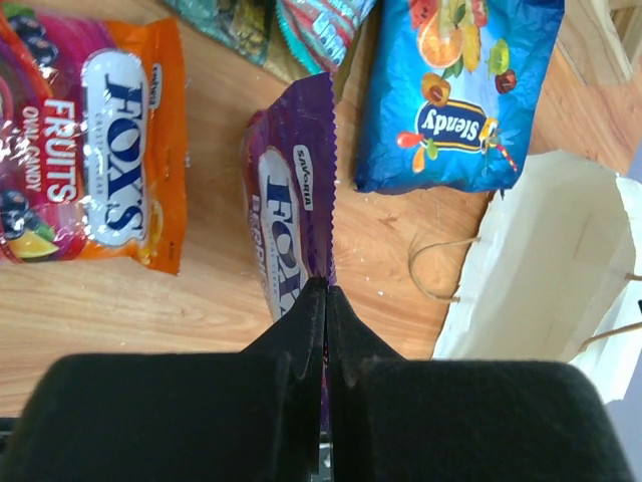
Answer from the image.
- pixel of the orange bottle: no orange bottle in view
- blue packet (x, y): x=456, y=90
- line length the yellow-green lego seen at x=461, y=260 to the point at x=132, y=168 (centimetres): no yellow-green lego visible
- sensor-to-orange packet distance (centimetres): 18.3
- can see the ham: no
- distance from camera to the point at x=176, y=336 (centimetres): 26.9
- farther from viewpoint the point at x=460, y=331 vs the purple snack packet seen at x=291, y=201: point at x=460, y=331
